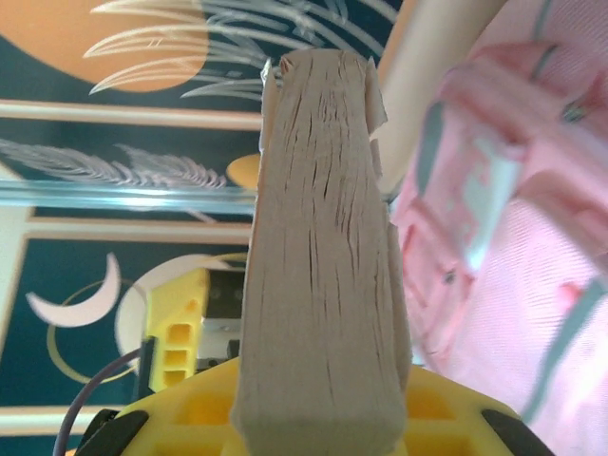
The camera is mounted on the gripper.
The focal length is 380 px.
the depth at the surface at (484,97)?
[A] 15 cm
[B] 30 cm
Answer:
[B]
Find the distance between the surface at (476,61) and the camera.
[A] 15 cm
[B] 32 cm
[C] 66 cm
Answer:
[B]
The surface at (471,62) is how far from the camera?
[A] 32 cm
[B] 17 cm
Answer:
[A]
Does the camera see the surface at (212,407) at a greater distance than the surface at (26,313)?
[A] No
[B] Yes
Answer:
[A]
